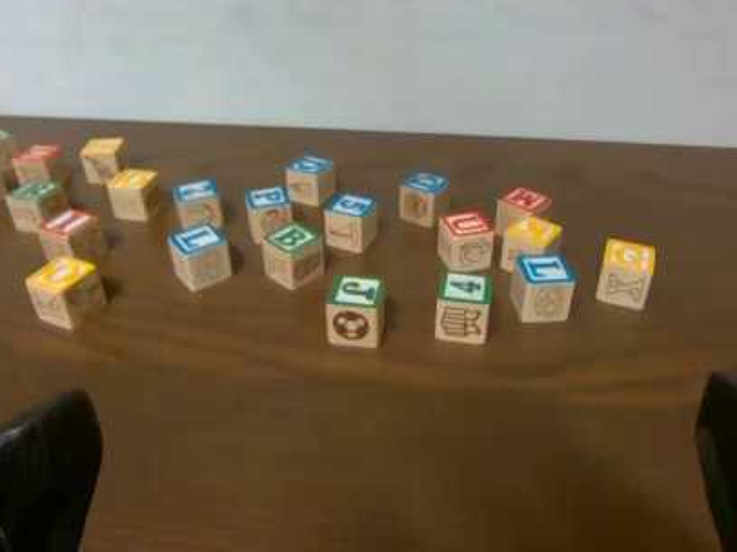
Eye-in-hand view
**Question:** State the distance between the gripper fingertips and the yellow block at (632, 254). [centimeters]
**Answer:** 32.5 centimeters

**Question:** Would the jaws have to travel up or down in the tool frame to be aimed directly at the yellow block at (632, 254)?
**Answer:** down

